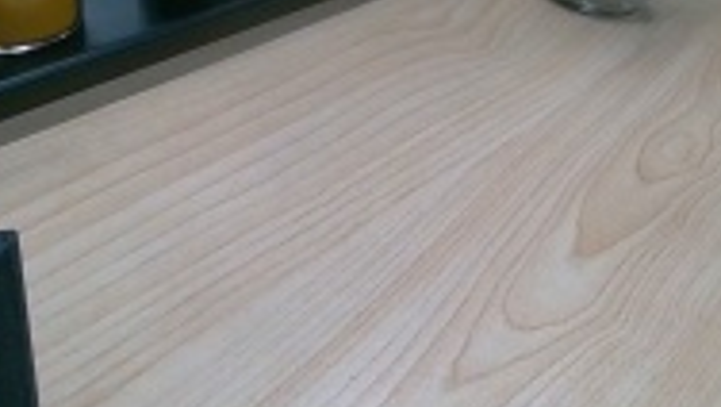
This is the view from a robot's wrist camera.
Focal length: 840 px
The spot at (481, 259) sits 26.4 centimetres from the camera.
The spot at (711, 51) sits 42.6 centimetres from the camera.
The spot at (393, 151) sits 30.7 centimetres from the camera.
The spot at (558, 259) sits 27.0 centimetres from the camera.
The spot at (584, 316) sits 24.8 centimetres from the camera.
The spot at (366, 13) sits 40.8 centimetres from the camera.
